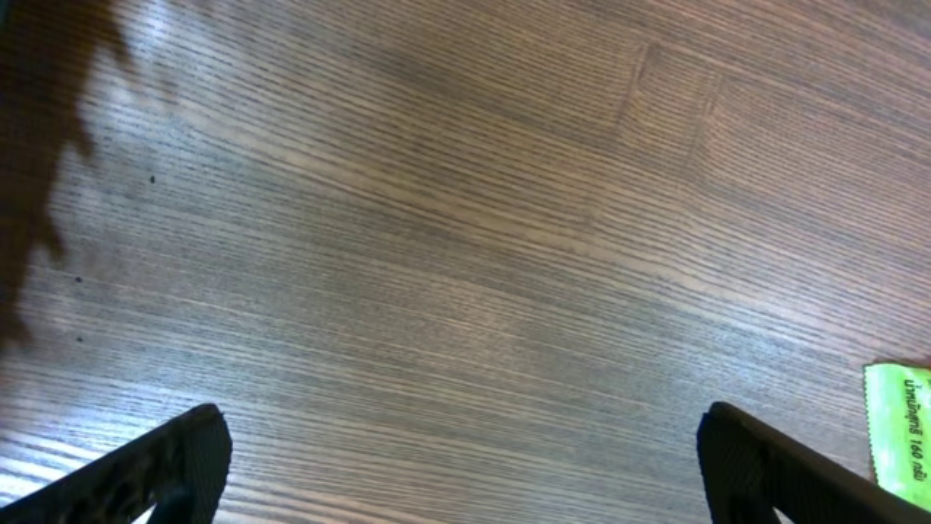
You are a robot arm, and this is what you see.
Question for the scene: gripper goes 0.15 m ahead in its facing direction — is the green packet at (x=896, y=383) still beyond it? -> nope
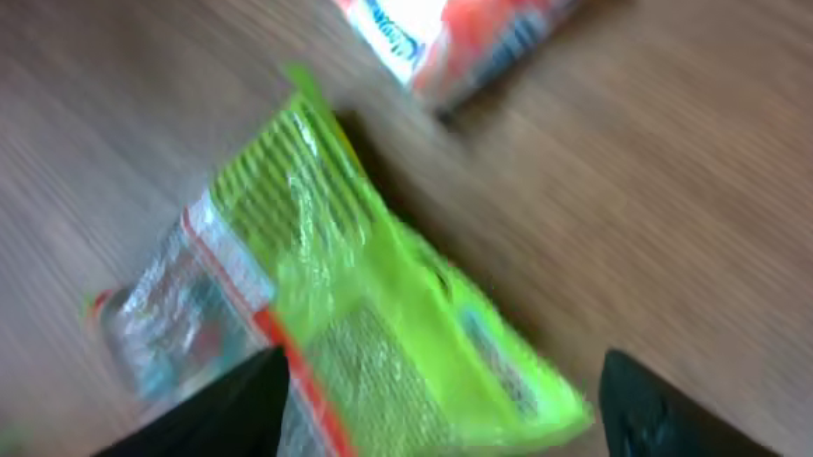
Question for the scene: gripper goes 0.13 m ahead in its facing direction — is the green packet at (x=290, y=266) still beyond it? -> nope
